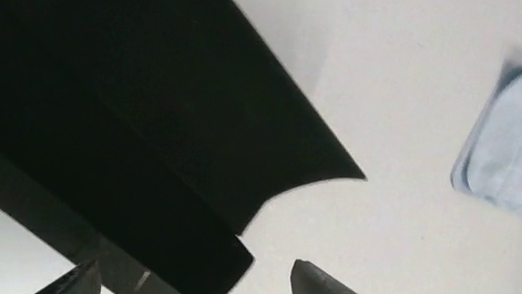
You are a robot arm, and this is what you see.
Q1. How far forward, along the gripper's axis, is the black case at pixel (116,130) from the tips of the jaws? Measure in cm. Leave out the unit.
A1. 5.0

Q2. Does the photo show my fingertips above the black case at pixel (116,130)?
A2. no

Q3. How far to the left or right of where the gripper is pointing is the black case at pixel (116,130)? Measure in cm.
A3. 3.0 left

